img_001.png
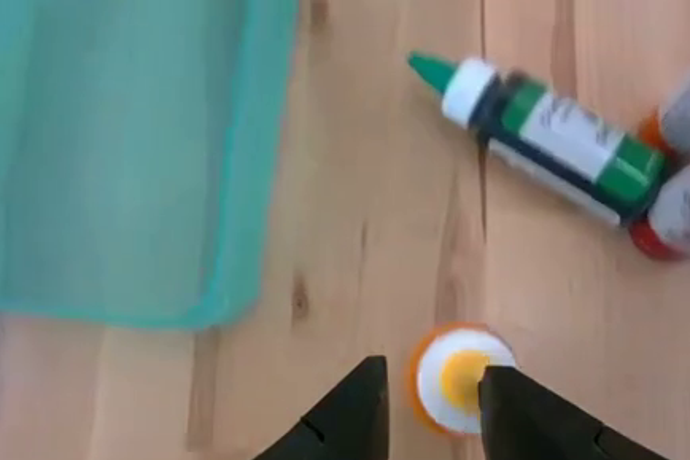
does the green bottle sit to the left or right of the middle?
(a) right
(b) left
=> a
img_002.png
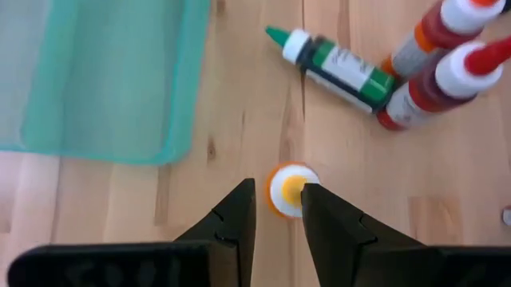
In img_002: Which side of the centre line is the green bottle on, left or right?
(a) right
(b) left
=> a
